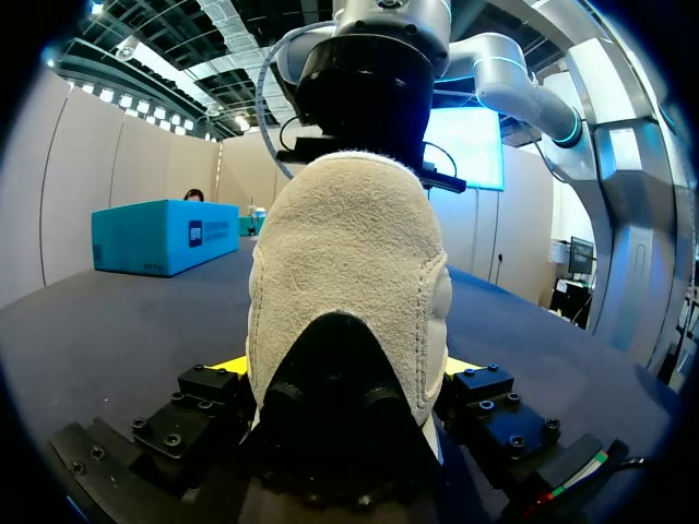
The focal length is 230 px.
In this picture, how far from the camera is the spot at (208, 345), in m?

0.16 meters

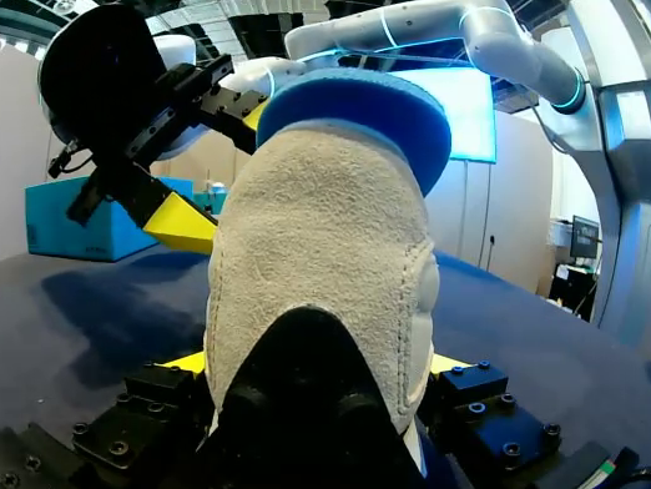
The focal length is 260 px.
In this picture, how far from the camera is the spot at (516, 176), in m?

1.99 meters

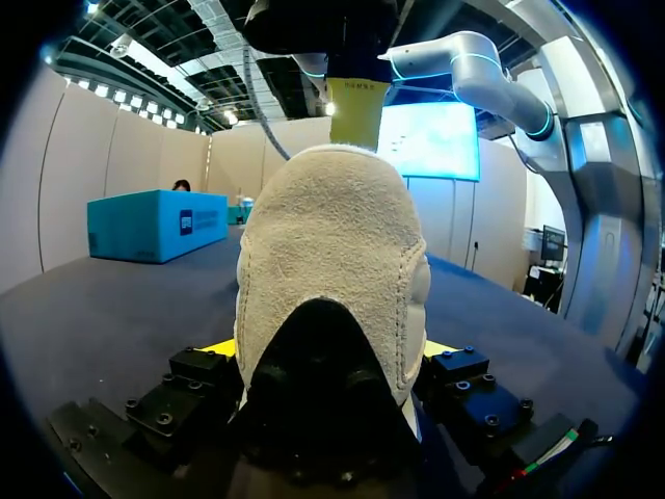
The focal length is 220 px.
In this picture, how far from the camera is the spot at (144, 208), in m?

0.30 meters

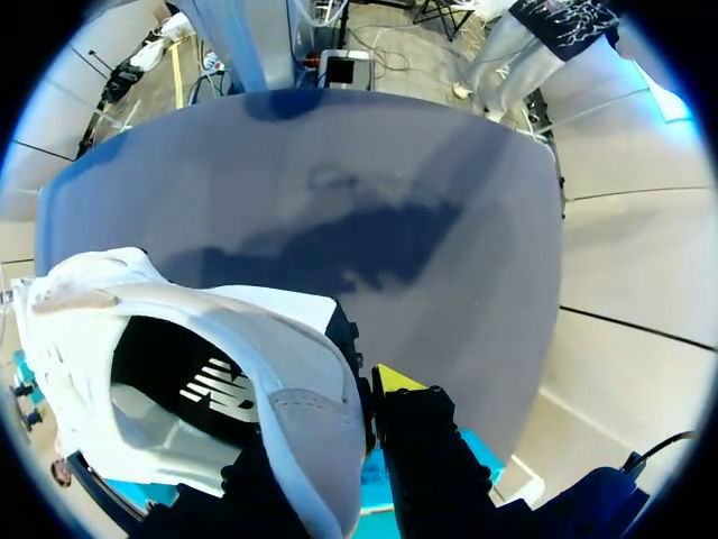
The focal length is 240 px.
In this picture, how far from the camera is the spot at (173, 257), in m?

0.29 meters

